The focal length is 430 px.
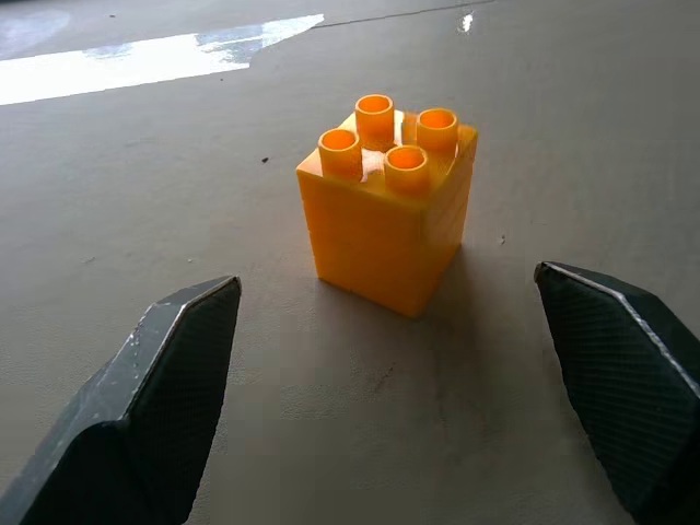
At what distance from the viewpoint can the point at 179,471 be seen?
2.63 inches

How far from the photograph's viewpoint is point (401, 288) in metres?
0.109

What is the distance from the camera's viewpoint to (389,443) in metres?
0.096

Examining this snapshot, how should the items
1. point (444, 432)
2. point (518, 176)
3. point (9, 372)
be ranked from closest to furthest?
point (444, 432)
point (9, 372)
point (518, 176)

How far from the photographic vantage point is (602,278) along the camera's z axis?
8.2cm

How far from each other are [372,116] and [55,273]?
0.119m

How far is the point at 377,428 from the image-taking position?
99 millimetres

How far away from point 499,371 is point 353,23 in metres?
0.234

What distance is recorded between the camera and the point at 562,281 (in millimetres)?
89

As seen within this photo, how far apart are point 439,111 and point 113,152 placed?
0.155 metres

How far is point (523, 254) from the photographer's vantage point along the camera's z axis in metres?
0.128

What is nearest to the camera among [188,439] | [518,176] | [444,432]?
[188,439]

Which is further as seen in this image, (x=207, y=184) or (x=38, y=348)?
(x=207, y=184)

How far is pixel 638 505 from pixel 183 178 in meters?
0.171

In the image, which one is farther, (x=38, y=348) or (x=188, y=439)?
(x=38, y=348)

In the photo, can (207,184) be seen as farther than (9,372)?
Yes

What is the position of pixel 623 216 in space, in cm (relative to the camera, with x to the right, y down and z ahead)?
(8.6, -1.5, 13.4)

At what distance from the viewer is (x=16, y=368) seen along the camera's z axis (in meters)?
0.121

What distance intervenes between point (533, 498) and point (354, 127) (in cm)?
9.5

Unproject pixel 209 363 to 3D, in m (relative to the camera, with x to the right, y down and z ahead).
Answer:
(-0.026, 0.018, 0.079)

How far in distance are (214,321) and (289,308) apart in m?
0.042

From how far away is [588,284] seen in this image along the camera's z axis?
0.080 metres

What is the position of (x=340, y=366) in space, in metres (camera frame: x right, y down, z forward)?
(-0.002, 0.026, 0.110)
